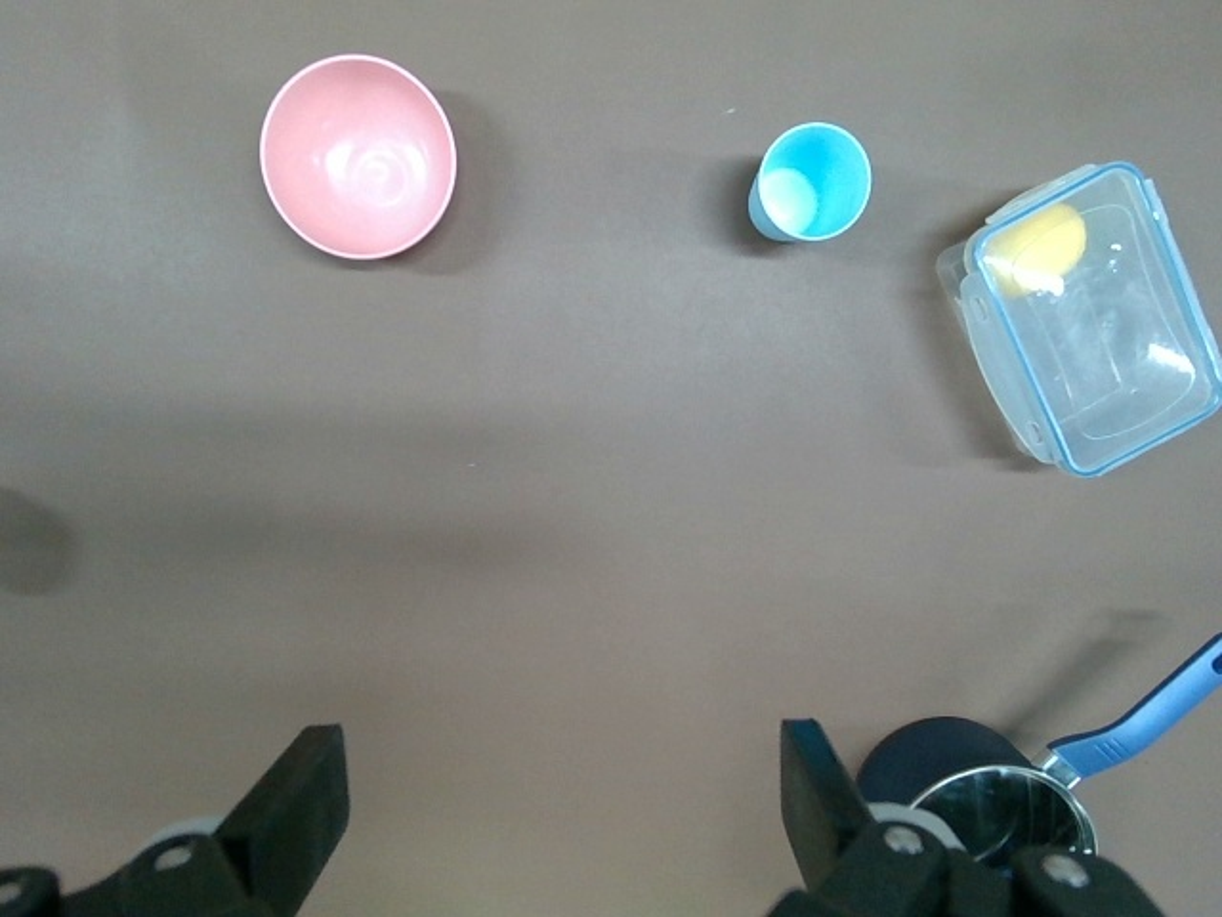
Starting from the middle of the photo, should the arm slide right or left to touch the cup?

Right.

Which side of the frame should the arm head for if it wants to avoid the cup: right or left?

Left.

